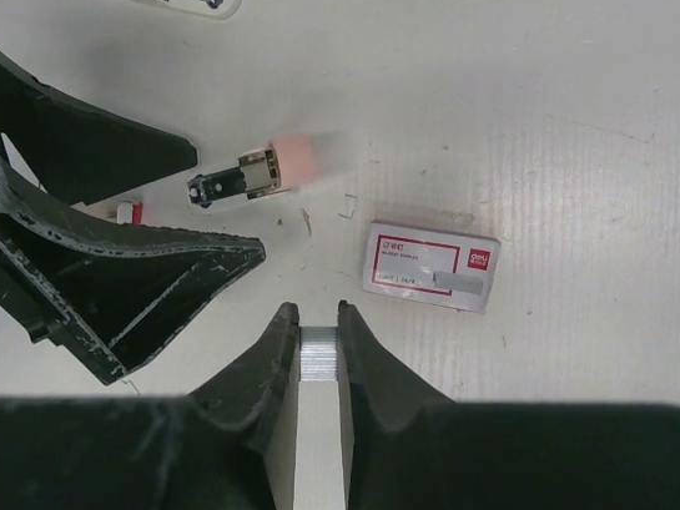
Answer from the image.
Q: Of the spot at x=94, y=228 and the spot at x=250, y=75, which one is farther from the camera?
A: spot at x=250, y=75
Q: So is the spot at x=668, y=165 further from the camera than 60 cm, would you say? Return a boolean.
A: False
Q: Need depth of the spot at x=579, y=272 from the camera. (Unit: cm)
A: 25.4
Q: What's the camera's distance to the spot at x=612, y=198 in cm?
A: 24.6
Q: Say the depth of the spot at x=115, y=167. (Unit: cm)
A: 25.2
